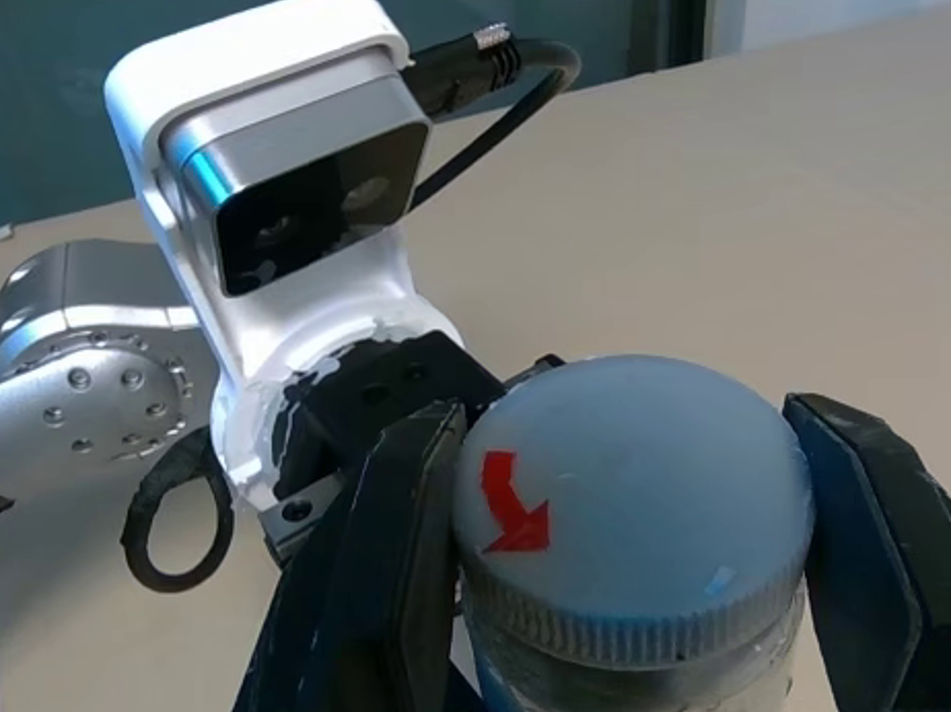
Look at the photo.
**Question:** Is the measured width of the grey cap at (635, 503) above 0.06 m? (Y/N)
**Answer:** N.

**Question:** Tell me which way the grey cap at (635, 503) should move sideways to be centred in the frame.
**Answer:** left

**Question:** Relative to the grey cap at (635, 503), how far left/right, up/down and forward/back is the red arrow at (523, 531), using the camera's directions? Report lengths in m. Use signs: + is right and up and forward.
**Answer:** -0.015, -0.004, 0.001

